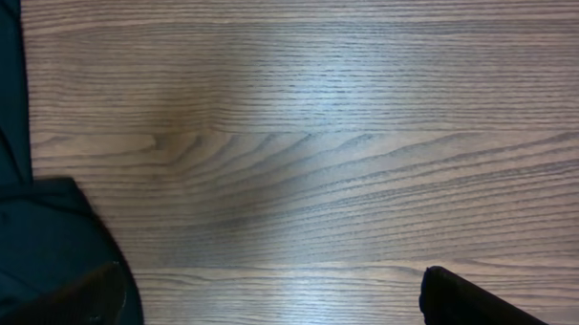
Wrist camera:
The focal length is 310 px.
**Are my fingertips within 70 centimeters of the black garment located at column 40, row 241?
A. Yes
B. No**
A

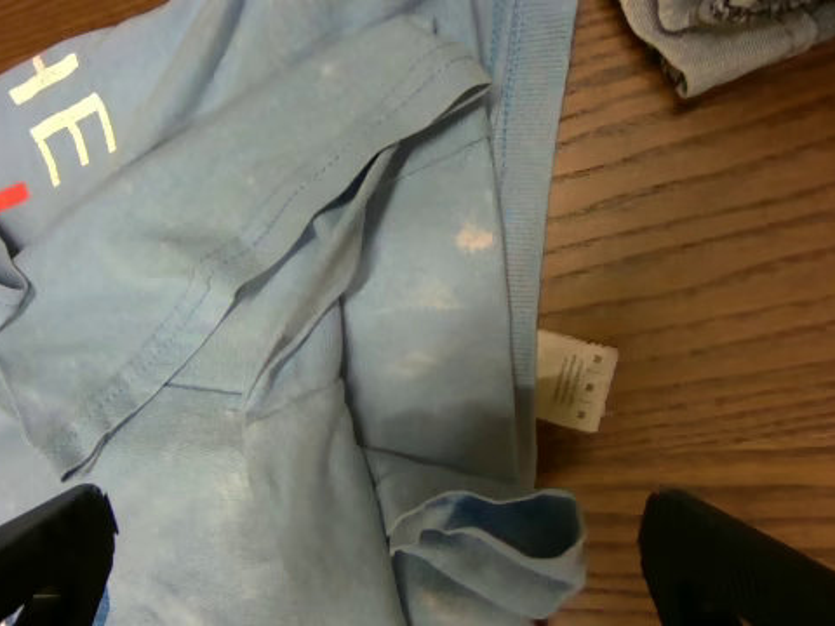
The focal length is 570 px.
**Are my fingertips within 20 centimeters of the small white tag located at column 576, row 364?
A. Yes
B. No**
A

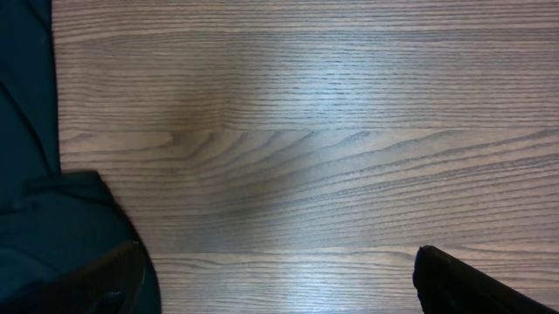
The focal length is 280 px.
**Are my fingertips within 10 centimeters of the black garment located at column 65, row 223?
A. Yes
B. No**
B

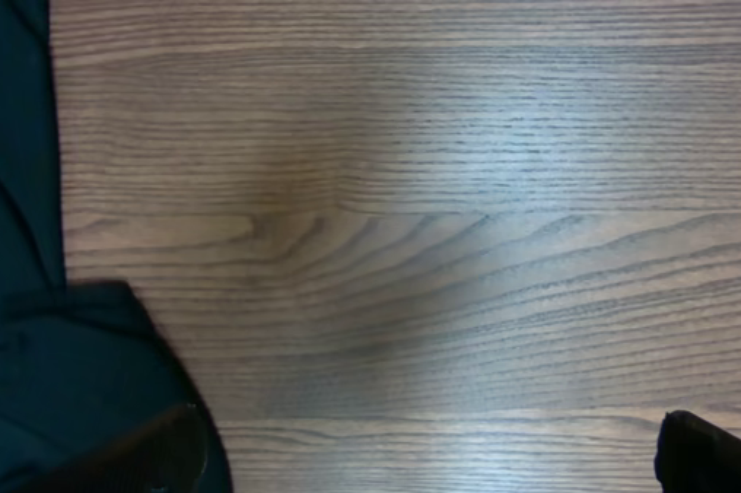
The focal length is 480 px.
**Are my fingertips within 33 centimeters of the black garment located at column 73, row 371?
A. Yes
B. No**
A

